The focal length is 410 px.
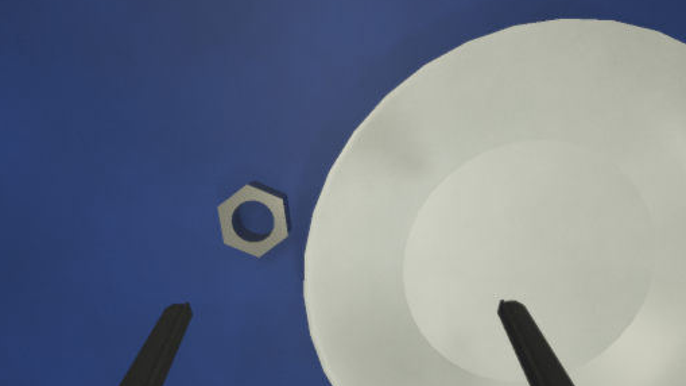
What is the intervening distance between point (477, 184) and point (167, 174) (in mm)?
129

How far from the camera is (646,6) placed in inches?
6.35

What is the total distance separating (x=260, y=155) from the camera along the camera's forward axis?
16.9 cm

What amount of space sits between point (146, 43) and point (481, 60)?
0.128 metres

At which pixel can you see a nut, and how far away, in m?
(237, 228), 0.165 m

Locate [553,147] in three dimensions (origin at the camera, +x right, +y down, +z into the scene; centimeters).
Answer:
(8.5, -1.8, 16.5)

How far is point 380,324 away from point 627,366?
4.38 inches

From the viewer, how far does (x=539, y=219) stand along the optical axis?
170mm

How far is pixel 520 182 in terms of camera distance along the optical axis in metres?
0.167

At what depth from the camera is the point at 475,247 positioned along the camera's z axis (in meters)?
0.171

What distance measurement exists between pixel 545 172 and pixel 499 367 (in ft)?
0.292

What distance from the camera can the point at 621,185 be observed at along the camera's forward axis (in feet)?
0.550

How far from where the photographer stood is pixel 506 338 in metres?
0.177

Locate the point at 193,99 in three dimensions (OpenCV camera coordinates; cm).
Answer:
(-6.0, -3.7, 16.6)

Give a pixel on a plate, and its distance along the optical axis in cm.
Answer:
[557, 220], 17.0 cm

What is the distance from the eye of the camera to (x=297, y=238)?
174 mm
